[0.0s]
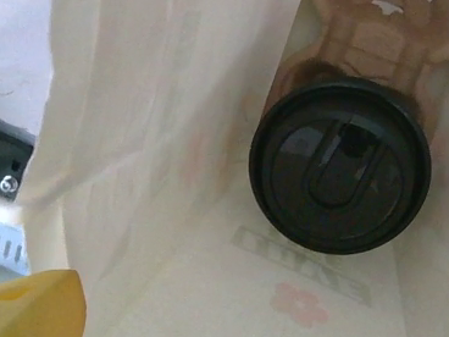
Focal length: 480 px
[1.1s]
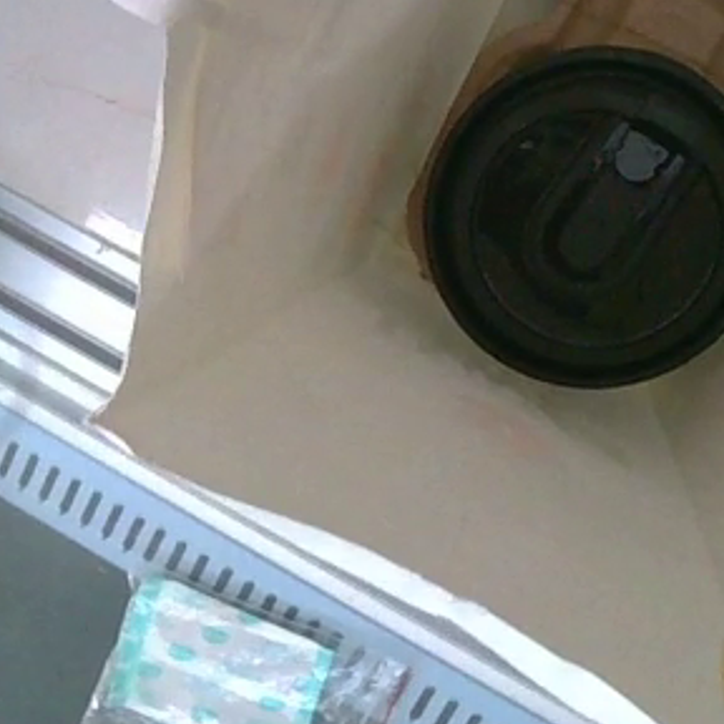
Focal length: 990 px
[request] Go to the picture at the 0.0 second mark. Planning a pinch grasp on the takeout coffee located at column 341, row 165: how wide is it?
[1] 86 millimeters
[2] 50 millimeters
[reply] 1
